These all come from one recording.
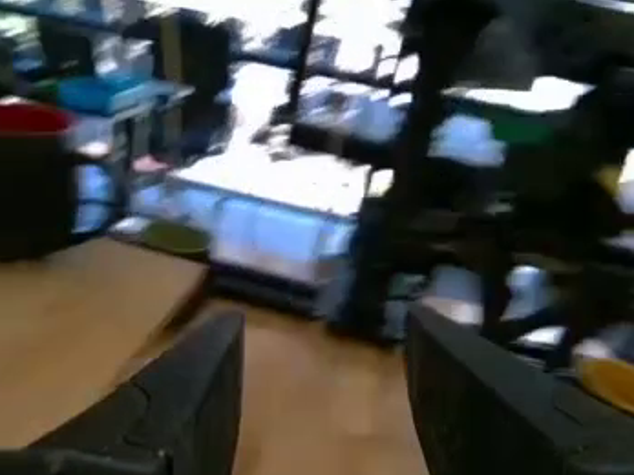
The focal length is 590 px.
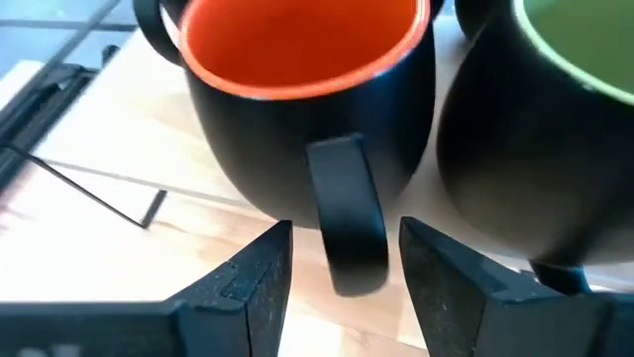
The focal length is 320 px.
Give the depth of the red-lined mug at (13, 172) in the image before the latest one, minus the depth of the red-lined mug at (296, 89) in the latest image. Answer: 33.0 centimetres
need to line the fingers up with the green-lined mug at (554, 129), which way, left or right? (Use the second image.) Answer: right
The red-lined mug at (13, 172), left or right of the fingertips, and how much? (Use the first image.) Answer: left by 19.3 centimetres
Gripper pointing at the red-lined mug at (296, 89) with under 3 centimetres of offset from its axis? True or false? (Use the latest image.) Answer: false
